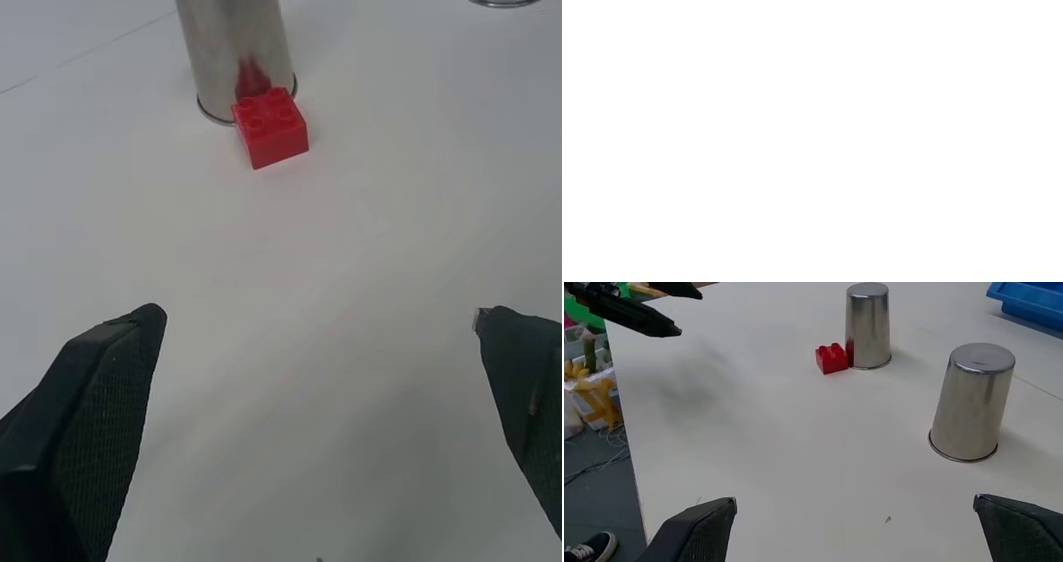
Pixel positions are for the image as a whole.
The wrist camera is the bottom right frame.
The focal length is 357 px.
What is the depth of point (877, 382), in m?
0.407
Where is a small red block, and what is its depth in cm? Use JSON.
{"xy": [832, 358], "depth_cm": 41.9}
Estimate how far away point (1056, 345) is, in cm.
43.3
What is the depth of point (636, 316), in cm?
34.0
